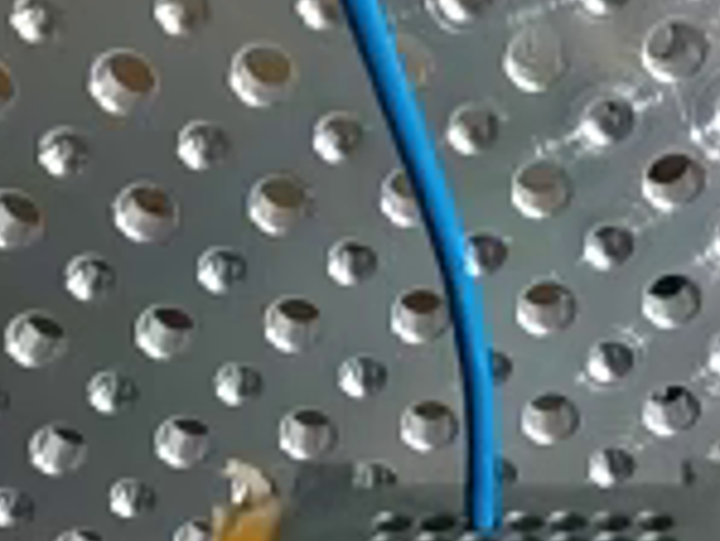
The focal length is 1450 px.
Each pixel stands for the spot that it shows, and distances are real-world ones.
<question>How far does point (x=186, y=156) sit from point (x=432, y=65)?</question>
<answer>3.9 centimetres</answer>
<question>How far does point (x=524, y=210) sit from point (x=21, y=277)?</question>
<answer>7.8 centimetres</answer>
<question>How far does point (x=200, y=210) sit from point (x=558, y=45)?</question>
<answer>5.9 centimetres</answer>
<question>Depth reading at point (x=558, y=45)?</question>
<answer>21.3 centimetres</answer>
